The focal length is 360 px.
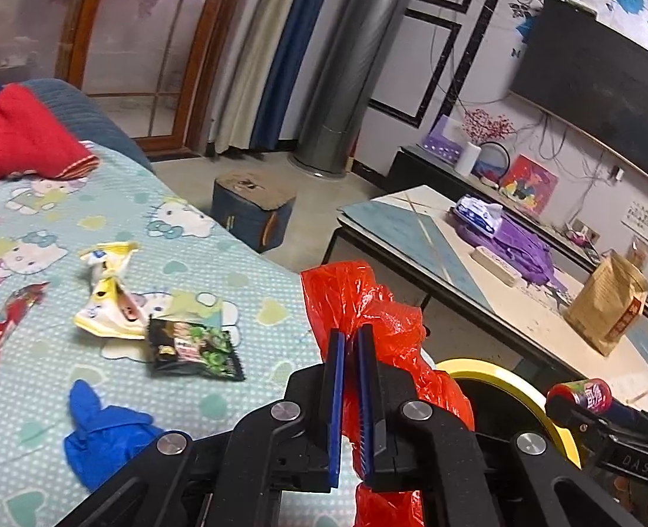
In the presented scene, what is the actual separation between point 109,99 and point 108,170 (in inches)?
61.31

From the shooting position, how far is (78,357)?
231 mm

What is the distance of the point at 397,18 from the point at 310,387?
255.5 centimetres

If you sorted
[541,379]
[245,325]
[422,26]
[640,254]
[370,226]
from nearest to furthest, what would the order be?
1. [245,325]
2. [541,379]
3. [370,226]
4. [640,254]
5. [422,26]

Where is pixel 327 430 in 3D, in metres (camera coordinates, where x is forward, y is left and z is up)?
(0.075, 0.000, -0.037)

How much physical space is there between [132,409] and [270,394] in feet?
0.36

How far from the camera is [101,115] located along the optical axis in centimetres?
91.5

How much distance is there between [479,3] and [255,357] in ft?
8.47

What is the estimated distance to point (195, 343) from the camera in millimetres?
270

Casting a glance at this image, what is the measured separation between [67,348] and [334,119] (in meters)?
2.32

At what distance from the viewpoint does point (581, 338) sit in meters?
0.82

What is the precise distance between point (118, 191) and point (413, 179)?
5.966 ft

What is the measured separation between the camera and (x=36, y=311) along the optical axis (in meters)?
0.24

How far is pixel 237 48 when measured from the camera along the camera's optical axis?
178.0cm

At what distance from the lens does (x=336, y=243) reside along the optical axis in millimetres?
991

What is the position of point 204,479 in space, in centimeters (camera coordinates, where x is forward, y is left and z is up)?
(6.5, 2.6, -4.6)

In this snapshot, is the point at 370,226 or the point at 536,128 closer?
the point at 370,226

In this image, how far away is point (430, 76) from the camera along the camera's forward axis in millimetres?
2164

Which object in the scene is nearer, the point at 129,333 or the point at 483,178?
the point at 129,333

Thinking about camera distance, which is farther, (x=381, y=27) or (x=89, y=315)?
(x=381, y=27)

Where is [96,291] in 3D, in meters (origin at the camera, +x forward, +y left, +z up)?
(0.254, 0.187, -0.024)

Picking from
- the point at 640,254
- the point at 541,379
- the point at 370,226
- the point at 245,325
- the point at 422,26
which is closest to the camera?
the point at 245,325

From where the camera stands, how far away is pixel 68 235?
0.33 meters
